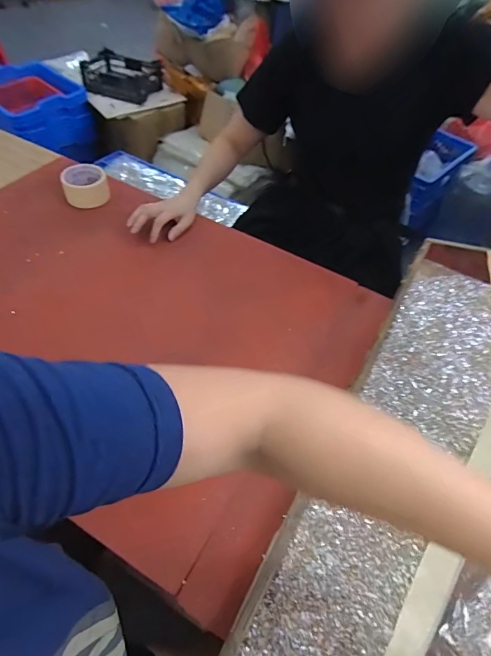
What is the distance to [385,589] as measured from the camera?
0.460m

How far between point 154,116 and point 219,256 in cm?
168.6

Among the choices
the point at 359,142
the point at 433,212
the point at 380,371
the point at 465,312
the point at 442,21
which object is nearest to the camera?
the point at 380,371

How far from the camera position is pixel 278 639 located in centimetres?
42.1

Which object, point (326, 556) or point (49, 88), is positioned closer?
point (326, 556)

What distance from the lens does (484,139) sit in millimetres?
1946

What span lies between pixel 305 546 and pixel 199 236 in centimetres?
60.8

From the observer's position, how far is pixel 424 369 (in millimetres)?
652

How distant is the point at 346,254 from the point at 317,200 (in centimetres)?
15.3

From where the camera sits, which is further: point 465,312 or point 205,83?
point 205,83

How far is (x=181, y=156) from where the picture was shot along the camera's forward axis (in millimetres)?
2194

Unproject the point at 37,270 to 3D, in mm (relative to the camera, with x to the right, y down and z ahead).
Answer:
(-405, -111, 781)

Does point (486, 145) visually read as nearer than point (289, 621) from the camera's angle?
No

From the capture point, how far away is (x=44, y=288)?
2.553 ft

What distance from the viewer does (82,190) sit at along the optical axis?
86.8 cm

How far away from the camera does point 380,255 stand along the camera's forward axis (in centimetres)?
101.9

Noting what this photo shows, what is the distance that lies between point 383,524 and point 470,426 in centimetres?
21.2

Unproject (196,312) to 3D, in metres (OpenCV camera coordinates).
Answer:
(-0.108, -0.034, 0.881)

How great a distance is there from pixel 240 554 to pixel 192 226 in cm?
61.2

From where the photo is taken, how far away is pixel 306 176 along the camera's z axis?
116.0 cm

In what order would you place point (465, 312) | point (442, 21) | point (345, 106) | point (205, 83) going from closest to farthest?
1. point (465, 312)
2. point (442, 21)
3. point (345, 106)
4. point (205, 83)

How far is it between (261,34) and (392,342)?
2.029 meters

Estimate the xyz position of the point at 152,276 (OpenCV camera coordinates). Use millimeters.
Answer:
(-196, -110, 852)
